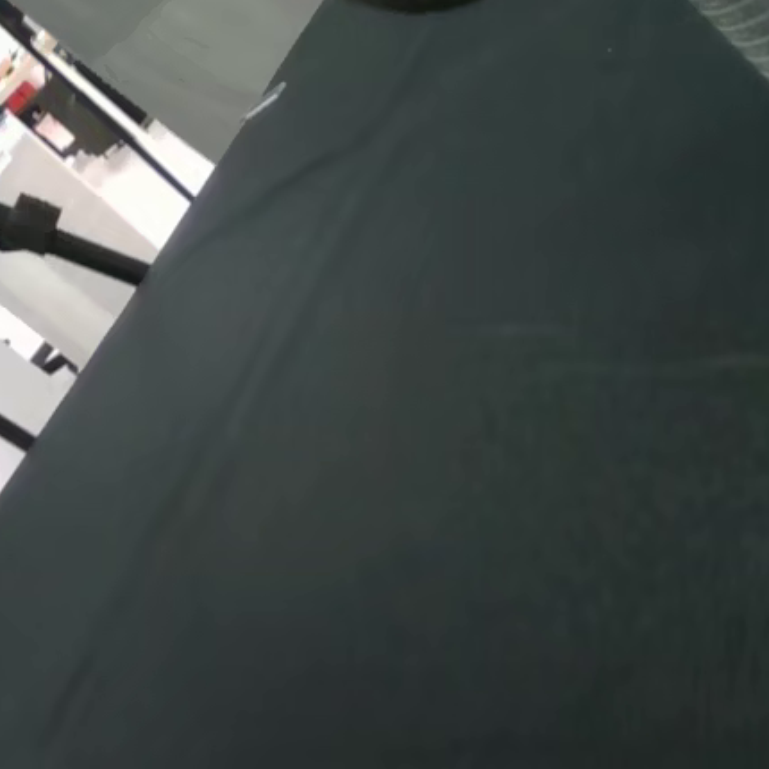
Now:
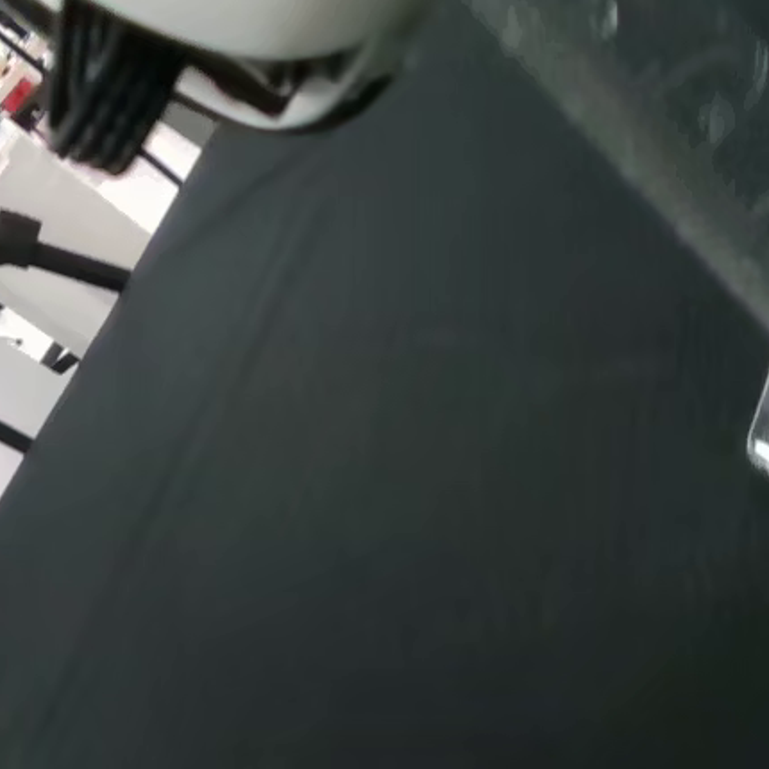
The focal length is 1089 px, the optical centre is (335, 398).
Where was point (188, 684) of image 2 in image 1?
[221, 680]
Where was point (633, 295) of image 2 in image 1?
[731, 291]
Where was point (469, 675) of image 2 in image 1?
[552, 680]
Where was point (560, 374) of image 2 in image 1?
[648, 370]
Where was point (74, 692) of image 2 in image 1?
[90, 686]
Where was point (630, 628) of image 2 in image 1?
[745, 636]
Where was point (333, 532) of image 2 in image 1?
[386, 527]
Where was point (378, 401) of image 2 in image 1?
[434, 395]
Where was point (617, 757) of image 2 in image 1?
out of view
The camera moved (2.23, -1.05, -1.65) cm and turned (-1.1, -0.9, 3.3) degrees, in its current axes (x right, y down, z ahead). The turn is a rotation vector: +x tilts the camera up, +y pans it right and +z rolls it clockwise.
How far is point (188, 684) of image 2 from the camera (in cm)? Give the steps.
Same point in image 1: (221, 680)
Lens distortion: small
Without the rotation = (221, 680) rotated by (1.1, 0.9, -3.3) degrees = (254, 663)
Parallax in x = 254 - 188 = 66 px
Pixels from centre = 254 - 335 = -81 px
Depth = (focal length * move right - pixels from centre * move ahead) / parallax = (1089 * 2.23 - (-81) * (-1.65)) / 66 = (2428.47 - 133.65) / 66 = 2294.82 / 66 = 34.8 cm
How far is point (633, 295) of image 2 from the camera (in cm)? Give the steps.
Same point in image 1: (731, 291)
Lens distortion: small
Without the rotation = (731, 291) rotated by (1.1, 0.9, -3.3) degrees = (744, 246)
Parallax in x = 744 - 633 = 111 px
Pixels from centre = 744 - 335 = 409 px
Depth = (focal length * move right - pixels from centre * move ahead) / parallax = (1089 * 2.23 - 409 * (-1.65)) / 111 = (2428.47 - (-674.85)) / 111 = 3103.32 / 111 = 28.0 cm
